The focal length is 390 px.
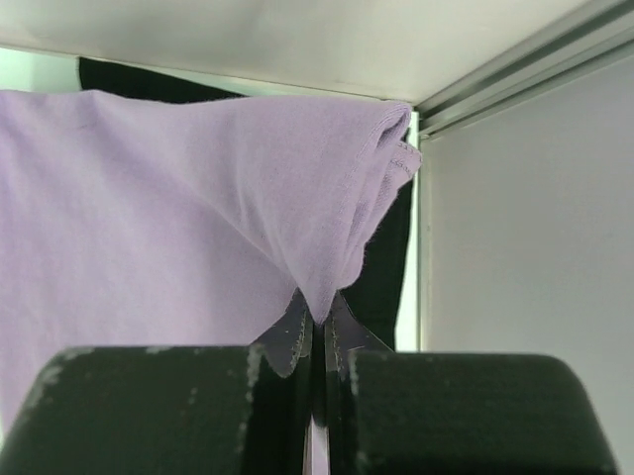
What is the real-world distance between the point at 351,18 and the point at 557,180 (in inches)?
6.94

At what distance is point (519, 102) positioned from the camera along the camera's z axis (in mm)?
280

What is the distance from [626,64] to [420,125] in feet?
0.612

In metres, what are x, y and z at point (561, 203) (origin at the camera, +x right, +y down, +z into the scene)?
(0.165, -0.023, 0.254)

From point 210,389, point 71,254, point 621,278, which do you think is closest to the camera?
point 210,389

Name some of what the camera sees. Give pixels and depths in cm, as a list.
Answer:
- black t-shirt [150, 80]: 30.3 cm

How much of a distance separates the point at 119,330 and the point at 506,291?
299 millimetres

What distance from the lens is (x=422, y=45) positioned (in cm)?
27.6

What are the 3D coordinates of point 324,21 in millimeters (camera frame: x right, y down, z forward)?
(4, -141, 246)

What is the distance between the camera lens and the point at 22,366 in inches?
10.45

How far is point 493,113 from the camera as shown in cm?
30.3

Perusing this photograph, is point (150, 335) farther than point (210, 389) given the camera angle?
Yes

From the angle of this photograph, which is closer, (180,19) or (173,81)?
(180,19)

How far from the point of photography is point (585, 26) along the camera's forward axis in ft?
0.725

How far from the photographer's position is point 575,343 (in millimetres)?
246

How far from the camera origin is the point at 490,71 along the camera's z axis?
11.30 inches

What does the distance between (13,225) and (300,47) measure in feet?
0.800

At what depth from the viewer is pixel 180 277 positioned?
0.912 feet
